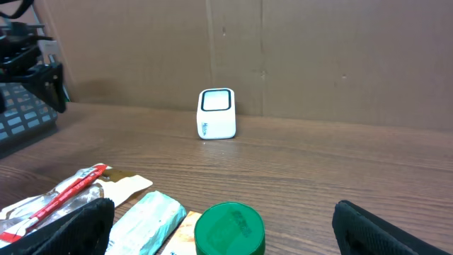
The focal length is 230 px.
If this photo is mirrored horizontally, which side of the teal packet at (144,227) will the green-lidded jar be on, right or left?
left
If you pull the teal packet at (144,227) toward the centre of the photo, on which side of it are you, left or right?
right
